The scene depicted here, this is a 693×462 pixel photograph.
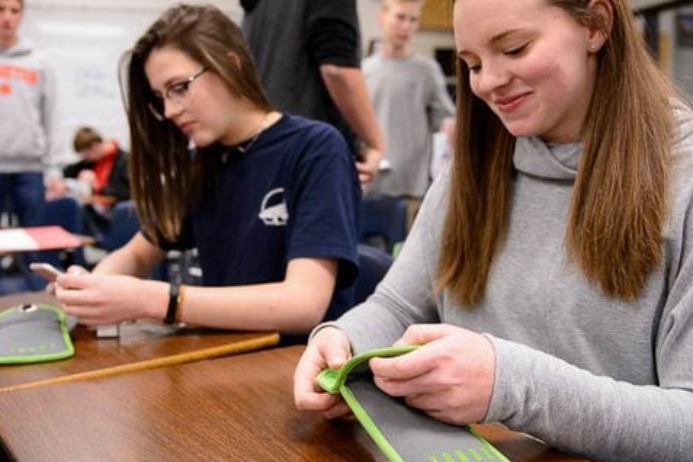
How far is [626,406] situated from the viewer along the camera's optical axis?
0.79 meters

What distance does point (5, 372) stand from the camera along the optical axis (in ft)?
3.55

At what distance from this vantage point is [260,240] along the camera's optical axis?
1487 mm

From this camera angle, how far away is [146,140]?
1576 mm

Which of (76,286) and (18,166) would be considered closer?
(76,286)

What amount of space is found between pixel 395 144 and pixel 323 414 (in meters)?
2.85

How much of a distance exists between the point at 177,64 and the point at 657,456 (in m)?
1.08

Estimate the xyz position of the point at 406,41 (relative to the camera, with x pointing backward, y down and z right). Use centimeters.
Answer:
(-361, -93, 29)

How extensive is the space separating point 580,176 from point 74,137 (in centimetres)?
544

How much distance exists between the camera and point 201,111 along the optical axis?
1.45m

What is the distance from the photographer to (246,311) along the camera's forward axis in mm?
1277

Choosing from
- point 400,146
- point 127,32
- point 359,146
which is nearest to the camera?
point 359,146

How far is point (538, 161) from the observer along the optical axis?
104cm

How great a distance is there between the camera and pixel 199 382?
1.01 metres

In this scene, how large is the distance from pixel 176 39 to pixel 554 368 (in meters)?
1.01

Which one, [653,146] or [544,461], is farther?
[653,146]

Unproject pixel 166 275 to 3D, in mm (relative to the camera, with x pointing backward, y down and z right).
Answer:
(-3123, 188, -769)

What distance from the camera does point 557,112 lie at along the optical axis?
965mm

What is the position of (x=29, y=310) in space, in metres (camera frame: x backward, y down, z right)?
(-1.32, 0.14, -0.58)

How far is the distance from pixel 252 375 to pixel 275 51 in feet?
4.84

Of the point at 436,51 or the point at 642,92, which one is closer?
the point at 642,92

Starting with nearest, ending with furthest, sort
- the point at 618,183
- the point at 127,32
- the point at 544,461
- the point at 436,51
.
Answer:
the point at 544,461, the point at 618,183, the point at 127,32, the point at 436,51

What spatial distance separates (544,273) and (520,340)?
0.10m
